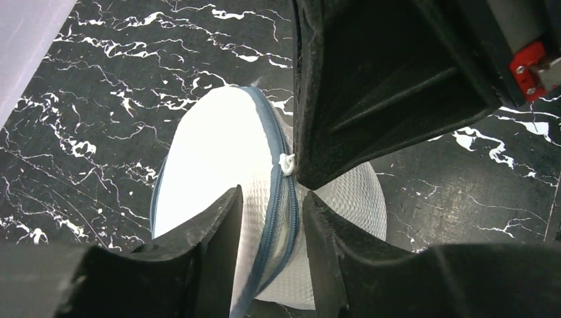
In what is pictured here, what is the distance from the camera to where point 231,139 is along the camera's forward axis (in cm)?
16.6

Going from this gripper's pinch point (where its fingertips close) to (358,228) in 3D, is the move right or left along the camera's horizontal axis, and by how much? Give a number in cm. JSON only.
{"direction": "right", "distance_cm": 2.9}

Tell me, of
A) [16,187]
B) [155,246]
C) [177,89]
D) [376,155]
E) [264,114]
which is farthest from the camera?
[16,187]

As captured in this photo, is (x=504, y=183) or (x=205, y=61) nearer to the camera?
(x=504, y=183)

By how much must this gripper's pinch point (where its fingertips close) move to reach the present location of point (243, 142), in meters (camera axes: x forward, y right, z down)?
(0.011, -0.016, -0.030)

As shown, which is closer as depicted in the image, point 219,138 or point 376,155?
point 376,155

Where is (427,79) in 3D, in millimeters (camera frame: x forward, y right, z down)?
(86, 46, -25)

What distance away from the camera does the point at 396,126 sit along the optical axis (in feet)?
0.36

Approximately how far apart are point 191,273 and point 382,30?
8.4cm

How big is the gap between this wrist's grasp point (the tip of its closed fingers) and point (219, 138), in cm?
5.0

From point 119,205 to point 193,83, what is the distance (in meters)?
0.18

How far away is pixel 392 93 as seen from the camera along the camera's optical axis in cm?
9.3

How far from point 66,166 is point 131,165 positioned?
0.11 meters

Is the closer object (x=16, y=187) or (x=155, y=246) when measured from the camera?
(x=155, y=246)

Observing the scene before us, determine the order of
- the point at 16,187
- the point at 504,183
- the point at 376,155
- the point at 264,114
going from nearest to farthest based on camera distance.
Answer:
1. the point at 376,155
2. the point at 264,114
3. the point at 504,183
4. the point at 16,187

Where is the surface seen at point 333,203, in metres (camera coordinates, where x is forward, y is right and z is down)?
(0.161, 0.033, 0.024)

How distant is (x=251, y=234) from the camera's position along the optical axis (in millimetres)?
142

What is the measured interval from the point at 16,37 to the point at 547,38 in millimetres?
634

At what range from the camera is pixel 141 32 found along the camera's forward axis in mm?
427

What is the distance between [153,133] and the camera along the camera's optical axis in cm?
37.1

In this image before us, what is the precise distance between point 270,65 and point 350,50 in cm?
28.0

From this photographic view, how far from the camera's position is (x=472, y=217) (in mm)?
257

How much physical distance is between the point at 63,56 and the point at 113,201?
27.8 centimetres

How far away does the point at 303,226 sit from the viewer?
0.451 feet

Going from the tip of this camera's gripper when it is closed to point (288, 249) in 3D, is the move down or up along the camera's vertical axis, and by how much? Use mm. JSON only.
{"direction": "down", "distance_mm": 23}

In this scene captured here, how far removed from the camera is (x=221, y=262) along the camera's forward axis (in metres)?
0.10

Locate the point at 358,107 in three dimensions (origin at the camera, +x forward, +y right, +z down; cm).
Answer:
(10.2, 3.0, -1.9)
